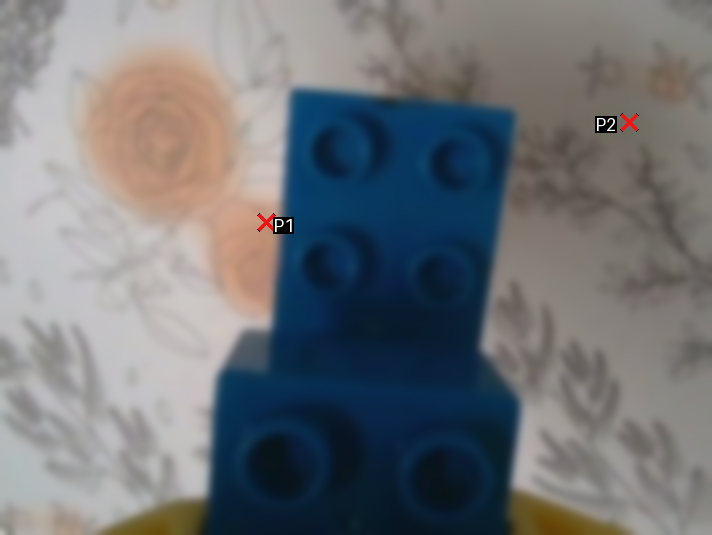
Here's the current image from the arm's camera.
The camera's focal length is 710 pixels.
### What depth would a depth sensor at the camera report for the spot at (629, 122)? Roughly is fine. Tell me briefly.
Its depth is about 0.17 meters.

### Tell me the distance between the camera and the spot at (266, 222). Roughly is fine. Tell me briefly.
Estimated at 0.18 meters.

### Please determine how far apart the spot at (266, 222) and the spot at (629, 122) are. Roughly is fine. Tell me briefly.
I'd say 0.09 meters.

